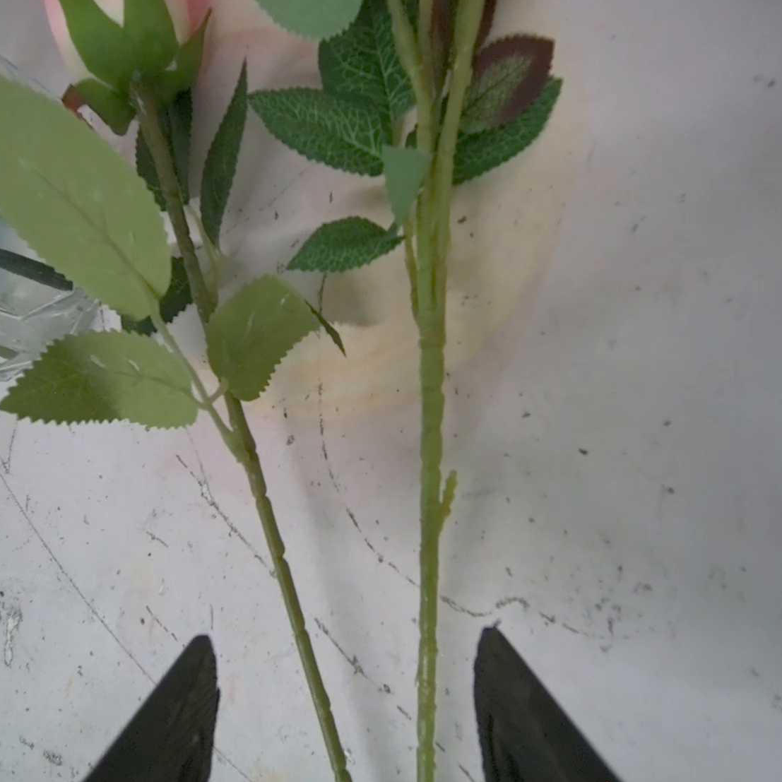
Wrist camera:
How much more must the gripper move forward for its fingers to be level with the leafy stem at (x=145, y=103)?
About 10.6 cm
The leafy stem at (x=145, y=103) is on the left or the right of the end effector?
Left
